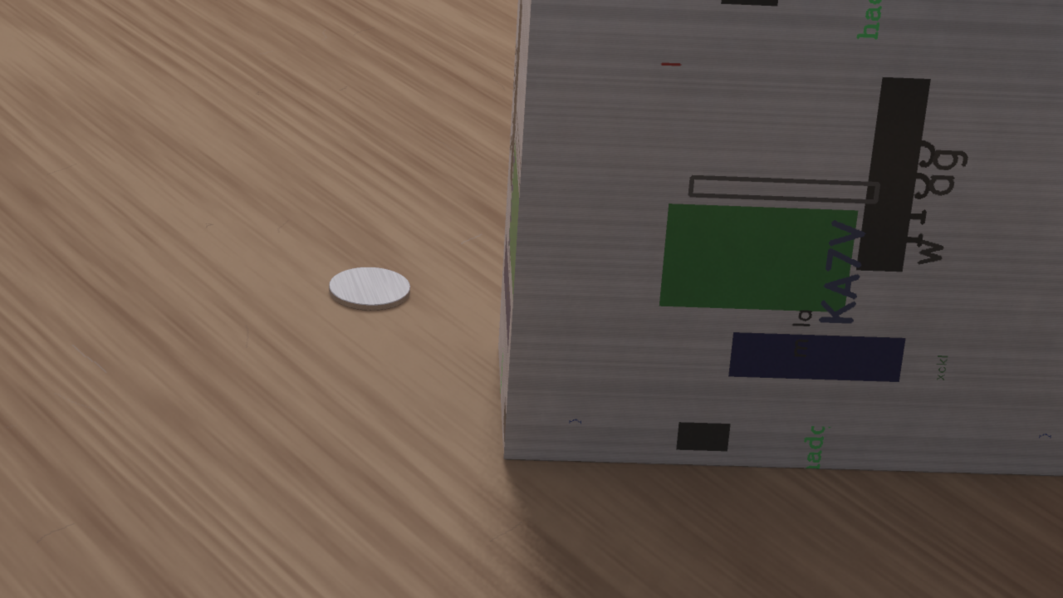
Now find how far the coin at (369, 288) is from the point at (769, 111).
a: 0.163 m
b: 0.076 m
Answer:
a
Range to the coin at (369, 288)?
a: 0.672 m
b: 0.476 m
Answer:
a
The point at (769, 111) or the point at (291, 273): which one is farther away from the camera?
a: the point at (291, 273)
b: the point at (769, 111)
Answer:
a
Which one is less deep in the scene, the point at (238, 128) or the point at (718, 371)?
a: the point at (718, 371)
b: the point at (238, 128)
Answer:
a
At what distance from the camera does the point at (692, 545) appear?
a: 0.567 m
b: 0.958 m
c: 0.336 m
Answer:
a
